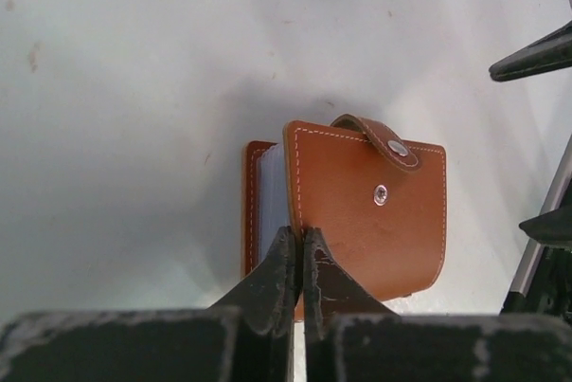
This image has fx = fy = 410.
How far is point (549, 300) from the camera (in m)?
0.334
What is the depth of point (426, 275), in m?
0.191
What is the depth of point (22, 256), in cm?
11.4
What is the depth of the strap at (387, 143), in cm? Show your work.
Actual span ≈ 3.9 cm
Edges: (341, 114), (418, 163)
Span in the image = √((418 − 341)² + (163 − 114)²) = 91 px
Depth = focal length × actual span ÷ span in the image = 410 × 3.9 ÷ 91 = 17.6 cm
